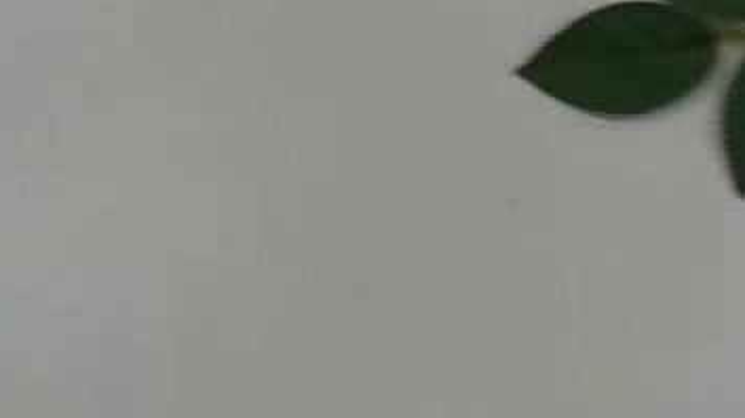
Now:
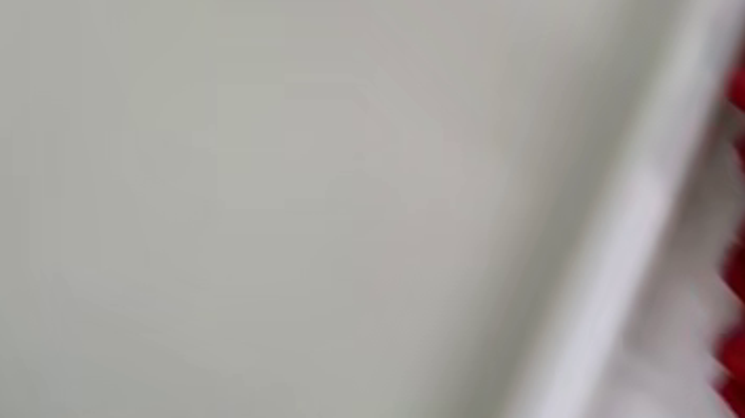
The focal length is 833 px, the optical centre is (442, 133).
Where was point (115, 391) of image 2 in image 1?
out of view
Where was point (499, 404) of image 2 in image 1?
out of view
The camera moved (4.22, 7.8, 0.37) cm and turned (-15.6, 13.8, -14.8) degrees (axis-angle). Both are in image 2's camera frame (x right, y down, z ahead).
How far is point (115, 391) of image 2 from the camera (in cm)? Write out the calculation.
Same point in image 1: out of view, so can't triangulate
Depth ≈ 27.0 cm
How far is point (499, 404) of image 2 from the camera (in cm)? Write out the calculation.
Same point in image 1: out of view, so can't triangulate
Depth ≈ 26.2 cm
